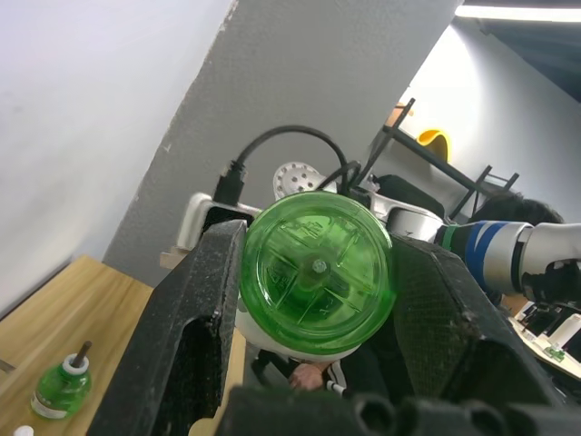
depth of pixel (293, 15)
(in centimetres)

about 64.1 cm

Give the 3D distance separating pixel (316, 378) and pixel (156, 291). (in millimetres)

about 1080 mm

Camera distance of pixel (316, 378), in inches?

about 40.9 in

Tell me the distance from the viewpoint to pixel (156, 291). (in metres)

about 0.068 m

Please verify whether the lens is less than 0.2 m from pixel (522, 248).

no

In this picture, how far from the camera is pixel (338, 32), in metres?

about 0.669 m

